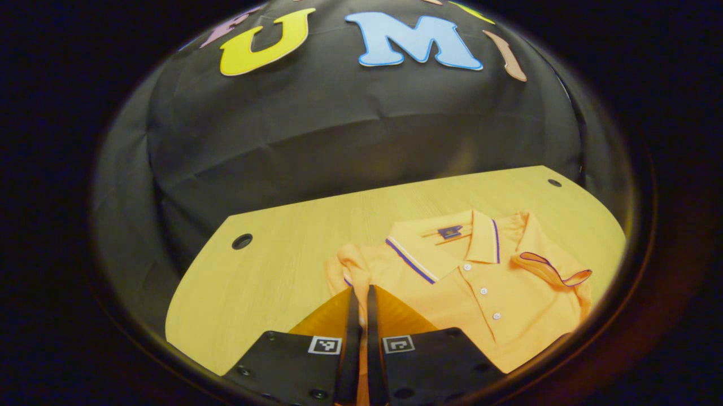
Tell me how far into the scene the shirt near (480,304) sits, measured from the camera.
13 cm.
Tell me how far into the scene the table near (271,271) sits, measured from the camera.
24 cm.
Tell me how far into the scene point (290,159) sits, measured from the camera.
44 cm.
Tell me how far into the scene point (417,157) sits, measured from the camera.
45 cm.
Tell me how far into the scene point (418,223) sits, measured from the camera.
27 cm.
Tell me how far into the scene point (268,126) sits, measured from the camera.
39 cm.
Depth estimate for point (384,257), please.
22 cm.
